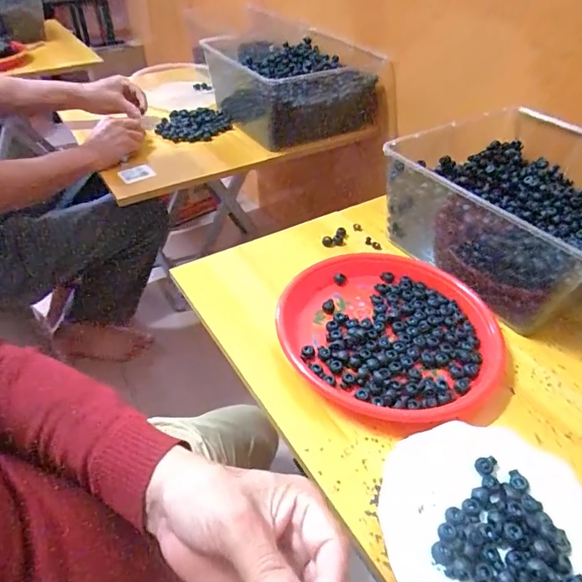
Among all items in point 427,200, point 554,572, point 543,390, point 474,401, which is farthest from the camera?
point 427,200

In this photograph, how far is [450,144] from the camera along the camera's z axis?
0.75 meters

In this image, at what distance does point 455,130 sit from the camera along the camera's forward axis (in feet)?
2.44

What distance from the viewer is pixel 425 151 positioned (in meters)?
0.76

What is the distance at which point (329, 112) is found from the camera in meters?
0.97

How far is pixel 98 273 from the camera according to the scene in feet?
3.21

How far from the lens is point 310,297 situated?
1.923ft

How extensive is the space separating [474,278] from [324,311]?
0.659 ft

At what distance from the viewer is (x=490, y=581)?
0.34 m

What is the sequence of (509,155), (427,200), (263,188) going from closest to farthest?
(427,200) → (509,155) → (263,188)

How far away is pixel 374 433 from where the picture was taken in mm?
439

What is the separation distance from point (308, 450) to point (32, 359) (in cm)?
26.0

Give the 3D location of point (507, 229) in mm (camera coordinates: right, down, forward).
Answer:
(258, -73, 529)

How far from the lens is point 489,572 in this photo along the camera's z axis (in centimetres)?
33.8

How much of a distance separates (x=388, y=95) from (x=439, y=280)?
1.997 feet

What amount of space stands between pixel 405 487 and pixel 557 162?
572 mm

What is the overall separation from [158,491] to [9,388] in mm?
152

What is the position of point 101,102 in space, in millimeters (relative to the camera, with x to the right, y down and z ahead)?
(-395, -393, 899)

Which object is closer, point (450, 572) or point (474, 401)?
point (450, 572)

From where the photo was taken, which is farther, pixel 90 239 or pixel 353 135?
pixel 353 135

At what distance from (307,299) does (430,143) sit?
14.83 inches

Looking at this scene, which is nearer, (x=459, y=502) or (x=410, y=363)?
(x=459, y=502)

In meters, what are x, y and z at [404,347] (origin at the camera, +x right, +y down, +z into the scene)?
(0.130, 0.065, 0.504)
